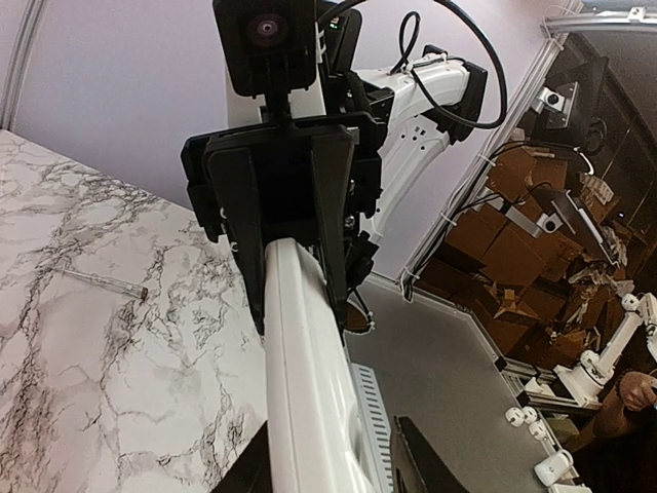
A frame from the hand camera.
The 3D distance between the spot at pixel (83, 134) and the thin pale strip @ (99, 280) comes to 17 inches.
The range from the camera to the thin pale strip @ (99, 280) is 14 inches.
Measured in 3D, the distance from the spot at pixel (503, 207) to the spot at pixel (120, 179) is 33 inches.
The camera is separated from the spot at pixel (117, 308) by 13 inches.
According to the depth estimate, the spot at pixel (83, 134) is 22 inches from the camera.
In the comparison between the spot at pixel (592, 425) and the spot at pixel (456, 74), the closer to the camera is the spot at pixel (456, 74).
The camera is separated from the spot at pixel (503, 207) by 29 inches.
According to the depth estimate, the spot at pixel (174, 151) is 24 inches from the camera.
